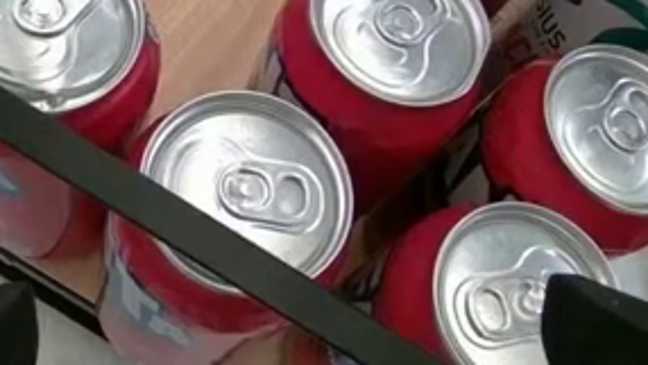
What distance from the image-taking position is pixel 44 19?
180 millimetres

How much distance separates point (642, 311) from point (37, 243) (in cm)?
20.6

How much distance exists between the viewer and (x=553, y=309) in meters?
0.11

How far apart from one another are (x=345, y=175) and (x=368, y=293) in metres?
0.04

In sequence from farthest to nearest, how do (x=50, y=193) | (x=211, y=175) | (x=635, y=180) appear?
(x=635, y=180) > (x=50, y=193) > (x=211, y=175)

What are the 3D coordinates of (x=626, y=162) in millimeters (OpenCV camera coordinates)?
(85, -6, 225)

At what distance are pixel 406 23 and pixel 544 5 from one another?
0.07 metres

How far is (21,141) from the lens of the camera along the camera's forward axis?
0.518 feet

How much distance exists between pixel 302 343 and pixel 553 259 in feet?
0.33

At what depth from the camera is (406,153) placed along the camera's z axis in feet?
0.72

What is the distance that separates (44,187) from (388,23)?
0.355 ft

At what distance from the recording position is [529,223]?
0.21 m

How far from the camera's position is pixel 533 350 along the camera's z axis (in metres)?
0.19

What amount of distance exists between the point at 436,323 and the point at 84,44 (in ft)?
0.38

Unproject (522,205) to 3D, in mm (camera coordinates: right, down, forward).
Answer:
(53, 6, 210)

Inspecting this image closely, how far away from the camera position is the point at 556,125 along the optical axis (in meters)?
0.22

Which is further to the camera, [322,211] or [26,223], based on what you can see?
[26,223]

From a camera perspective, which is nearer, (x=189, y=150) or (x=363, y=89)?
(x=189, y=150)

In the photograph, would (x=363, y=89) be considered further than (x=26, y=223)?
No

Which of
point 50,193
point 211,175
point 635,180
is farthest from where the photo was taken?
point 635,180

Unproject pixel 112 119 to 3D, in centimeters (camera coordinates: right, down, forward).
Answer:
(-5.5, -1.6, 18.4)

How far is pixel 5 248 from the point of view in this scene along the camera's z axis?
26.5 centimetres

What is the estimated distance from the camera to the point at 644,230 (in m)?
0.23
